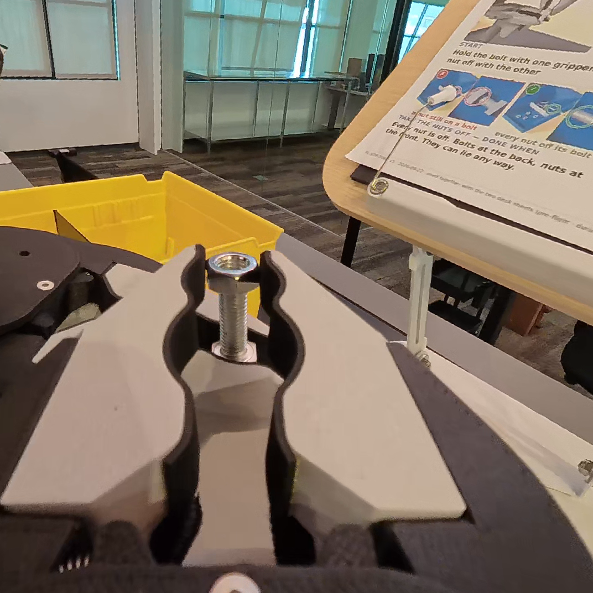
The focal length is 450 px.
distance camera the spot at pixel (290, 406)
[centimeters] ~8.0 cm
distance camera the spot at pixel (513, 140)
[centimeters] ~28.7 cm
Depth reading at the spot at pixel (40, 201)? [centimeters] ~42.6 cm
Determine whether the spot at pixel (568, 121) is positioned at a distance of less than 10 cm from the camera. no
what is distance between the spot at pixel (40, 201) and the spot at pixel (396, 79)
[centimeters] ~35.3 cm
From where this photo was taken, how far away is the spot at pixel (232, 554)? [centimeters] ~25.0 cm
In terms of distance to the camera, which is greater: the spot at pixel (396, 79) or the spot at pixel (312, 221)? the spot at pixel (312, 221)
